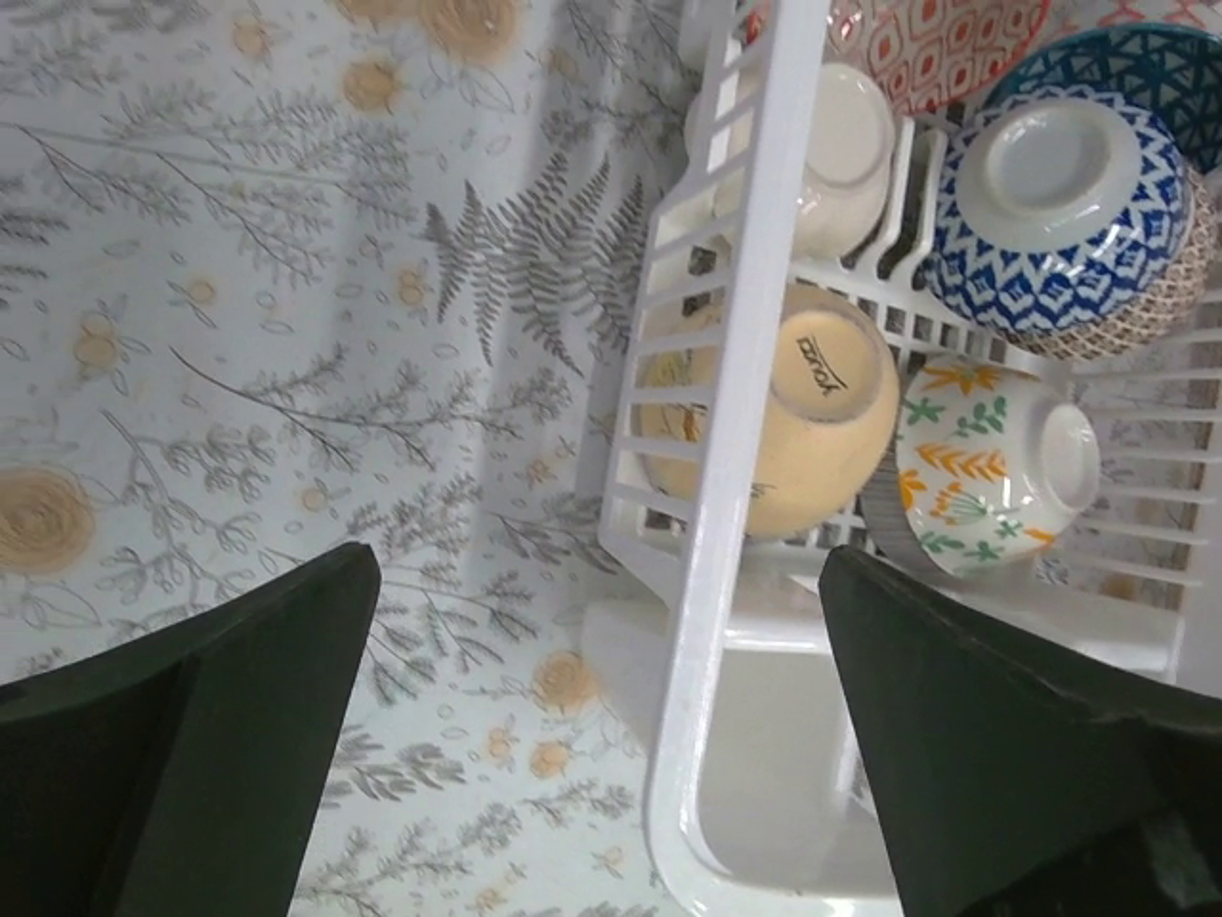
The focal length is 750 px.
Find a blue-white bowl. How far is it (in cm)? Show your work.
Position in the image: (1062, 214)
Endpoints: (1041, 332), (1086, 87)
Span in the image = sqrt((1086 - 1041)**2 + (332 - 87)**2) = 249 px
Physical span ~ 10.4 cm
Depth = focal length * physical span / span in the image = 750 * 10.4 / 249 = 31.3 cm
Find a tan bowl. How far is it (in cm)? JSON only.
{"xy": [833, 402], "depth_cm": 28.2}
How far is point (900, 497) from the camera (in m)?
0.37
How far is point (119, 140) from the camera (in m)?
0.27
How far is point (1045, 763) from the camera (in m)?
0.08
